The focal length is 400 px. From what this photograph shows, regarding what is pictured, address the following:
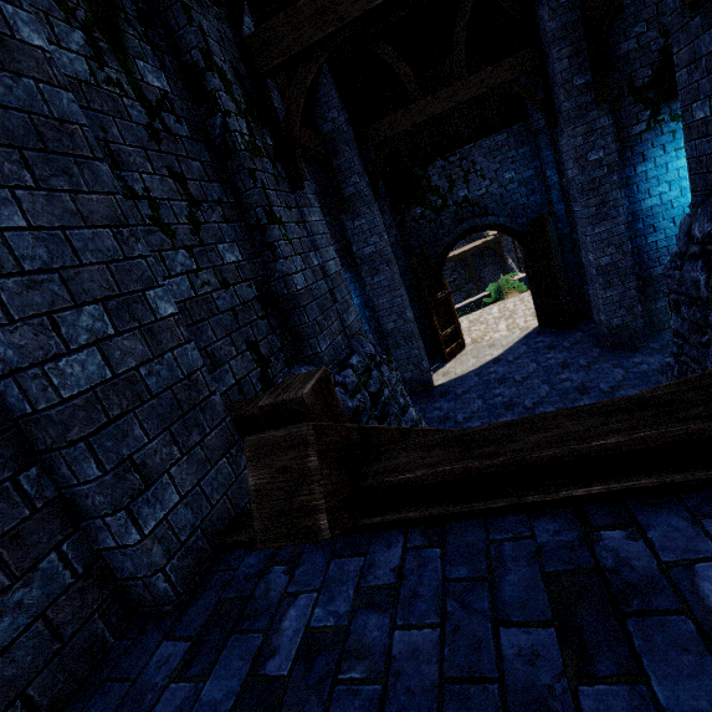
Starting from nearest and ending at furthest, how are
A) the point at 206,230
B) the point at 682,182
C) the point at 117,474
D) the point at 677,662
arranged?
the point at 677,662, the point at 117,474, the point at 206,230, the point at 682,182

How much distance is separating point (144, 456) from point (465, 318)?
16941mm

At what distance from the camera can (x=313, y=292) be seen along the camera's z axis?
15.6ft

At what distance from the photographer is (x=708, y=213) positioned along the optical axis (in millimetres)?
4328

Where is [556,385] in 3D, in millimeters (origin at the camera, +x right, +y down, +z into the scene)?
(4543, 687, 9052)

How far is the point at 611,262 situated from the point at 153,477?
10.3 meters

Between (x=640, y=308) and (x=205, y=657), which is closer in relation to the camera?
(x=205, y=657)

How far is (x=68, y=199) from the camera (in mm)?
2017

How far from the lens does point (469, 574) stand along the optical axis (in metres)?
1.56

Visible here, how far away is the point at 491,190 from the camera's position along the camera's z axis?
12206mm

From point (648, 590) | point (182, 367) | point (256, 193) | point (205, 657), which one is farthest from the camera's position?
point (256, 193)

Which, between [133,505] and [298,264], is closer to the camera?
[133,505]

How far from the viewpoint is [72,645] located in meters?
1.73

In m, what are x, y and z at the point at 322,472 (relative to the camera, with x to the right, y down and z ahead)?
(-0.15, 0.53, 1.78)

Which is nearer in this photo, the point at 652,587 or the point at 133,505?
the point at 652,587

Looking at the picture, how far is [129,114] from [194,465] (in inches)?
106

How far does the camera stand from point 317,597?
172cm

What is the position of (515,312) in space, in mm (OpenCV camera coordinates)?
(6291, -1704, 15838)

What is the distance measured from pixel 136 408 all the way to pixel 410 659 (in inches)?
66.3

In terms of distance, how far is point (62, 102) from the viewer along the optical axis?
2.15 metres

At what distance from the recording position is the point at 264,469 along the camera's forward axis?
72.5 inches

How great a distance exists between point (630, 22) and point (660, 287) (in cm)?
543

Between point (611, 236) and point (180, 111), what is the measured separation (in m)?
9.10
